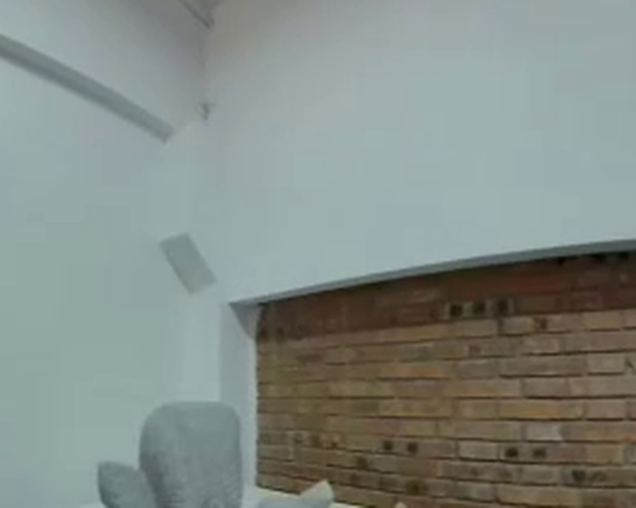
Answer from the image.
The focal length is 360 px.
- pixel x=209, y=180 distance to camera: 1.45 metres
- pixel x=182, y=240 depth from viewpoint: 1.26 metres
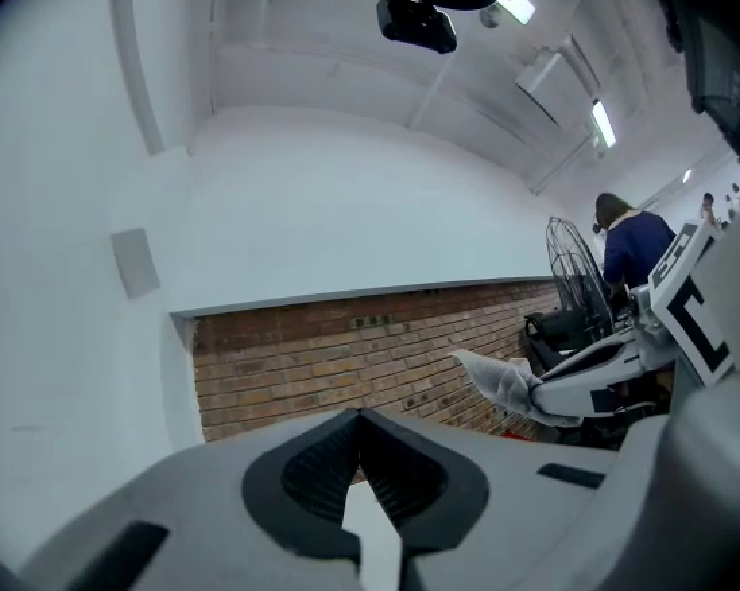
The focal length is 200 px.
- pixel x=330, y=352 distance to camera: 0.83 metres
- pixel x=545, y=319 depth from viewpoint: 1.17 metres
